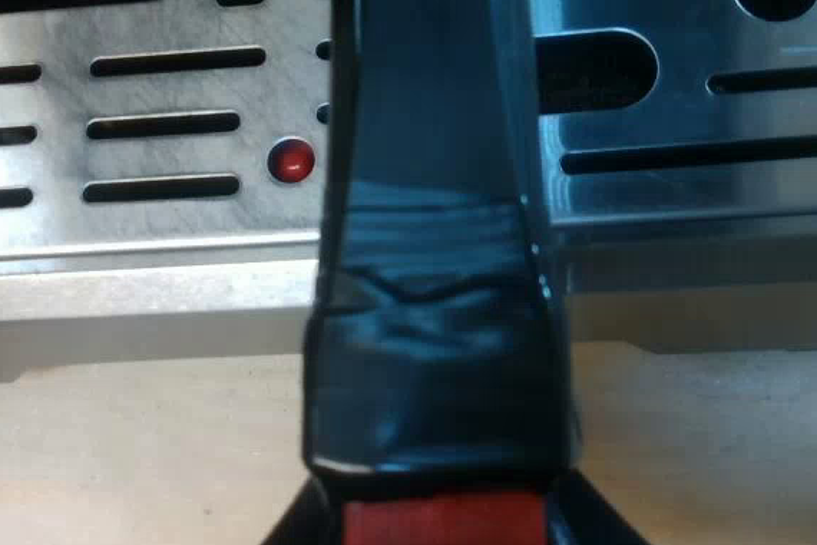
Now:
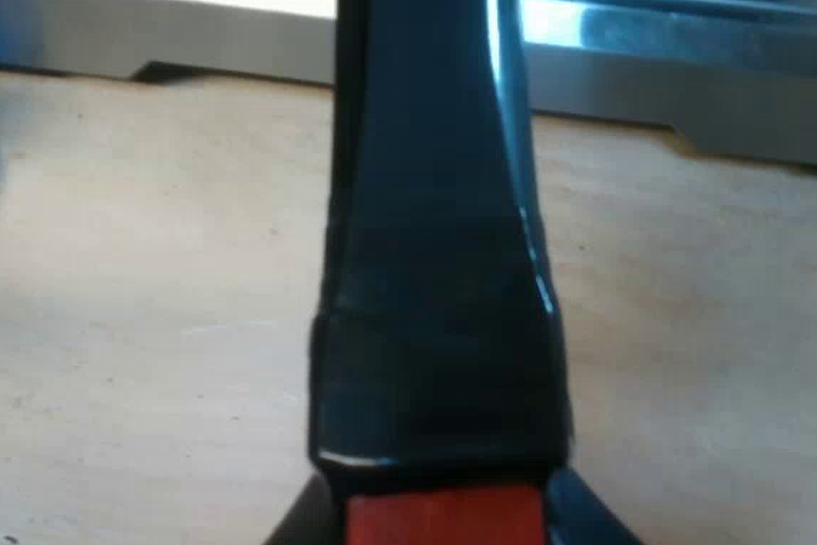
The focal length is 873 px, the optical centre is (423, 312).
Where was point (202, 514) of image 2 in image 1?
out of view
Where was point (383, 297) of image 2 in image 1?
moved
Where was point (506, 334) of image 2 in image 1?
moved
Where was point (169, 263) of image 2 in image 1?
out of view
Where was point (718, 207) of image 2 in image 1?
[697, 397]
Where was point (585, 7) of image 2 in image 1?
hidden
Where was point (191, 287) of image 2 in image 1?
out of view
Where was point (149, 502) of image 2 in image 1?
out of view
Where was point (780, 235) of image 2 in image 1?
[773, 420]
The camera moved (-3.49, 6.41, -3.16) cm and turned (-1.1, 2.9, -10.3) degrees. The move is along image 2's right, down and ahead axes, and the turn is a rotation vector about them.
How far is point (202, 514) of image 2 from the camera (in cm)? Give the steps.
In image 1: out of view, so can't triangulate
Depth by eye ≈ 26.1 cm
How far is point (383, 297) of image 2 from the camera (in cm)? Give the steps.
In image 1: it moved, so can't triangulate
Depth by eye ≈ 9.1 cm
